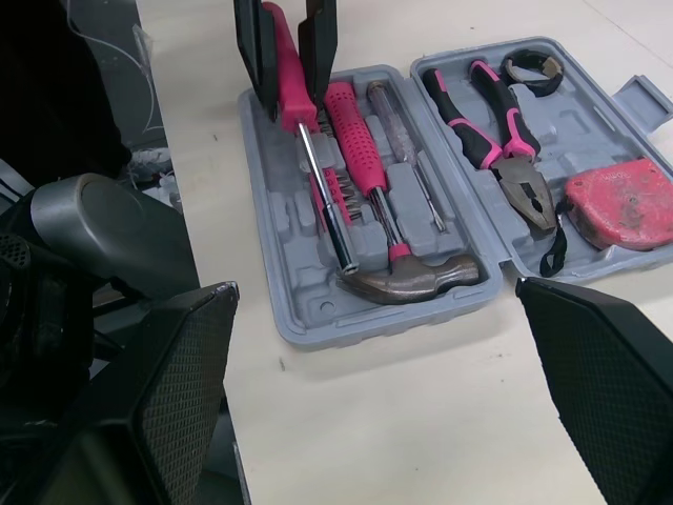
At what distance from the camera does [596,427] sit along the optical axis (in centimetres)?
7.2

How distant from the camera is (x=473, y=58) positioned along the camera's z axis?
317 millimetres

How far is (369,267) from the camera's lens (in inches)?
9.15

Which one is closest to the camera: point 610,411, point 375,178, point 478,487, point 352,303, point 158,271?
point 610,411

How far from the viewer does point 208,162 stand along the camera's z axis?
293mm

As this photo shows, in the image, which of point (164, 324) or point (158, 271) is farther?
point (158, 271)

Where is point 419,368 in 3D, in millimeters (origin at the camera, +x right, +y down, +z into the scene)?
(41, 58, 214)

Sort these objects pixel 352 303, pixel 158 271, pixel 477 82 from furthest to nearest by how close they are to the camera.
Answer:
pixel 158 271, pixel 477 82, pixel 352 303

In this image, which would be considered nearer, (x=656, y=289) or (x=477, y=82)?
(x=656, y=289)

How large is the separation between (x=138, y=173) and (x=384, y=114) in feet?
3.54

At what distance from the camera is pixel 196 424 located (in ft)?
0.24

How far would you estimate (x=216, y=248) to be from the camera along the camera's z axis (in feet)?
0.84

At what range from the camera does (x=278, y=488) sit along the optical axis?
189mm

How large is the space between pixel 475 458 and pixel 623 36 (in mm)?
379

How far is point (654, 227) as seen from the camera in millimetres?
226

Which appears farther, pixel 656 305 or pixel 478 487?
pixel 656 305

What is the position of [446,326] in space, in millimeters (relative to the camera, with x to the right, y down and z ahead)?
(59, 38, 226)

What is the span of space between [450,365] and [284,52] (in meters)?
0.19

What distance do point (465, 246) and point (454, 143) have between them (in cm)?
7.8

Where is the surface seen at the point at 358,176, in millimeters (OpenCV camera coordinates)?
(12, -50, 261)

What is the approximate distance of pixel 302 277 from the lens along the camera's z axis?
0.761 feet

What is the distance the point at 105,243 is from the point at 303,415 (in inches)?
9.77

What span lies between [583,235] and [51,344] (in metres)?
0.34
